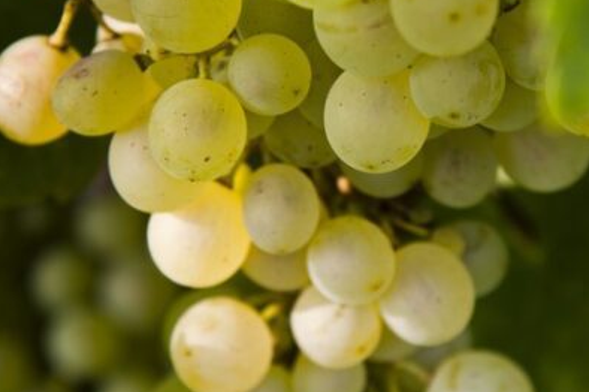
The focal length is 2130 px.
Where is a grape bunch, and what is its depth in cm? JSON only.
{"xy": [314, 151], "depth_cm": 30.6}
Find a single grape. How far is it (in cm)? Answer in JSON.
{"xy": [27, 90], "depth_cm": 30.6}
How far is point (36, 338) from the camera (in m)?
0.43
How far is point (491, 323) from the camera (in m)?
0.40
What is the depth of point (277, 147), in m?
0.31
